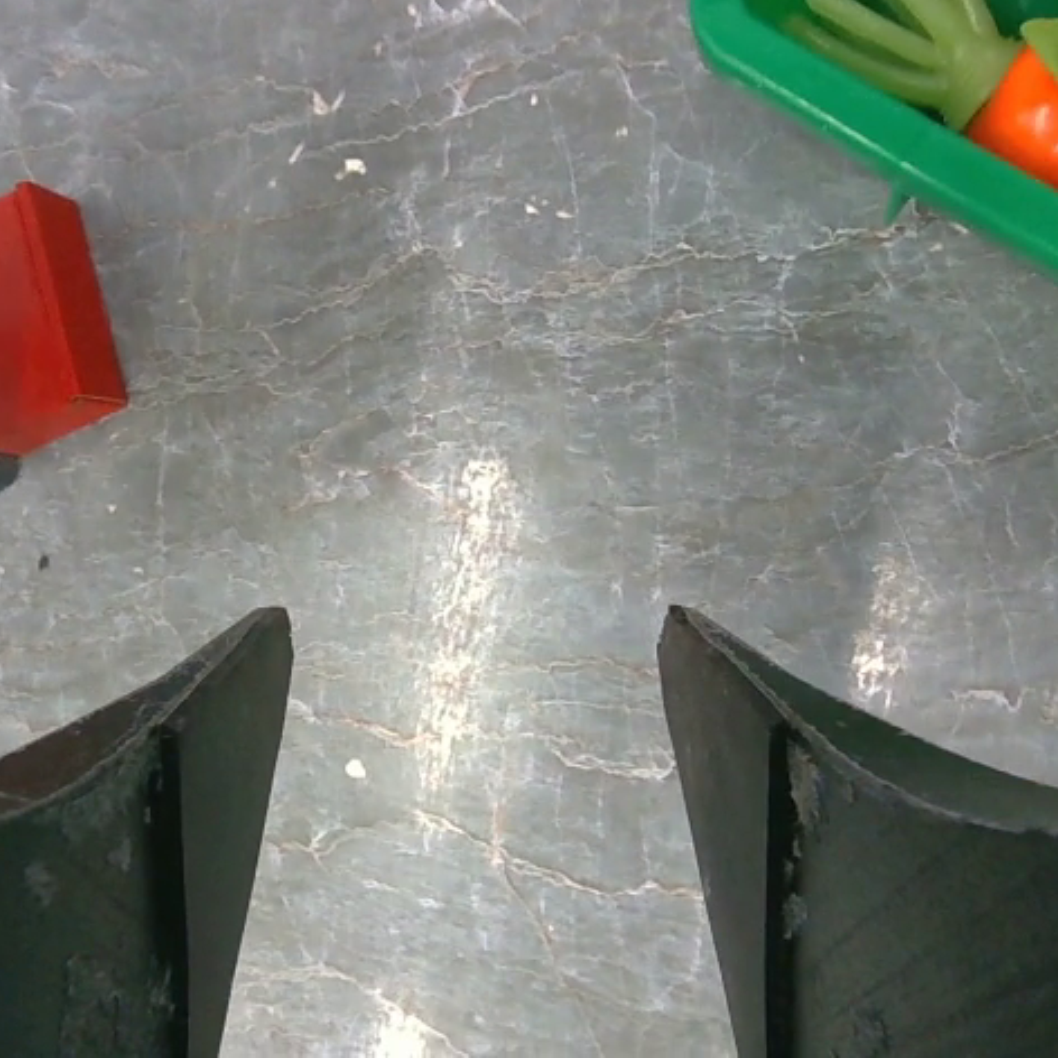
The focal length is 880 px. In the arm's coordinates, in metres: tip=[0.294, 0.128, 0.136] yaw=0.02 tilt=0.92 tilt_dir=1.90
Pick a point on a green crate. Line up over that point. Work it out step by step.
Green crate: at (929, 162)
Spot straight below the gripper: (621, 572)
Error right in the picture ≈ 0.077 m
Error up in the picture ≈ 0.089 m
Picture right, in the arm's axes = (cos(yaw), sin(yaw)) = (cos(0.02), sin(0.02)) = (1.000, 0.020)
Picture up, in the arm's axes = (-sin(yaw), cos(yaw)) = (-0.020, 1.000)
Move = error right × picture right + error up × picture up = 0.077 × (1.000, 0.020) + 0.089 × (-0.020, 1.000) = (0.075, 0.091) m
New position = tip + move = (0.294, 0.128) + (0.075, 0.091) = (0.369, 0.219) m
Length of the move = √(0.075² + 0.091²) = 0.118 m
Lined up already (within 0.02 m)? 0.118 ≥ 0.02, so no
